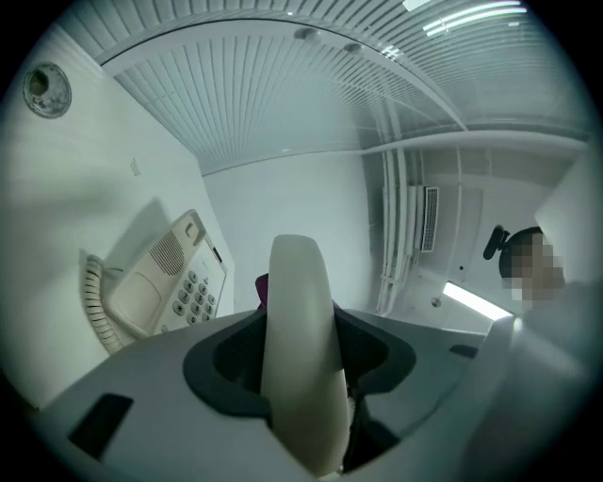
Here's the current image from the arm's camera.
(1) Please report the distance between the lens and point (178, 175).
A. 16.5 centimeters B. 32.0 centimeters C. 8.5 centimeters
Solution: B.
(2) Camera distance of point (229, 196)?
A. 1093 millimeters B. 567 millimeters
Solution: A.
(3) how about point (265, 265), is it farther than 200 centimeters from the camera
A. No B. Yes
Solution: A.
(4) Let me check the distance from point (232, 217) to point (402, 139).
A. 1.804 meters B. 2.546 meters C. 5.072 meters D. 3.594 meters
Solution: A.
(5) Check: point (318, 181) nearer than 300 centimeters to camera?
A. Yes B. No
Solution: A.
